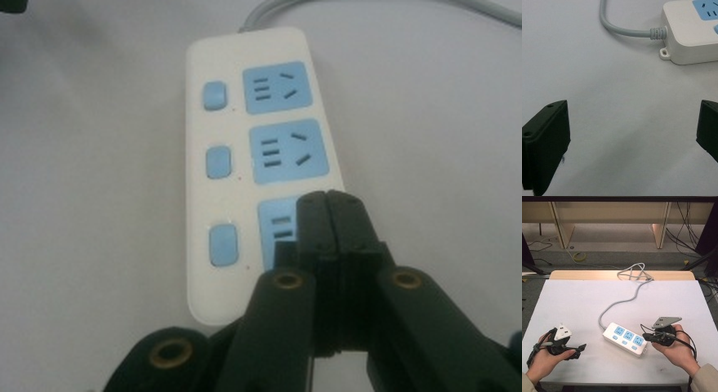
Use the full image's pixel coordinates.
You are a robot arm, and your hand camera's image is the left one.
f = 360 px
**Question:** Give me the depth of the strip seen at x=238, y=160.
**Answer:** Around 17.2 centimetres.

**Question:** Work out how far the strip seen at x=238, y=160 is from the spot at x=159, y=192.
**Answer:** Around 5.8 centimetres.

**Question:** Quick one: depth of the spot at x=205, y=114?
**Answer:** Around 18.9 centimetres.

